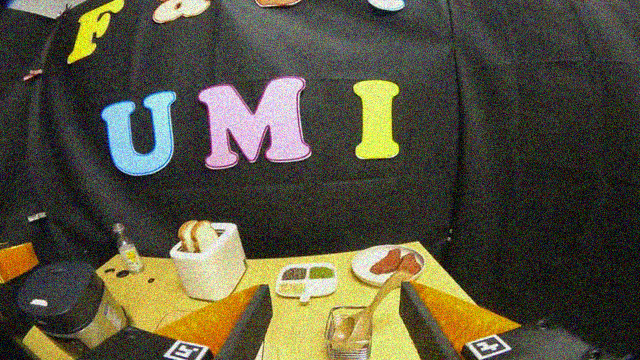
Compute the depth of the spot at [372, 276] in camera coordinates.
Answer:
624 millimeters
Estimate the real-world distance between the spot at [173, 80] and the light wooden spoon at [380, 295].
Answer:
918 millimeters
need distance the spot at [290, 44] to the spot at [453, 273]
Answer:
1255 millimeters
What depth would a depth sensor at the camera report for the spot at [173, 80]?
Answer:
728 millimeters
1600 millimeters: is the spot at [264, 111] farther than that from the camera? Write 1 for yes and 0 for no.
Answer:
0
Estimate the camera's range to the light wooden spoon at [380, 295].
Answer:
375 millimeters
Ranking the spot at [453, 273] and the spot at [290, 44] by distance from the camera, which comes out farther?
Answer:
the spot at [453, 273]
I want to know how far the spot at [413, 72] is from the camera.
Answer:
871 millimeters
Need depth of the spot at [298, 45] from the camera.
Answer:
785 millimeters
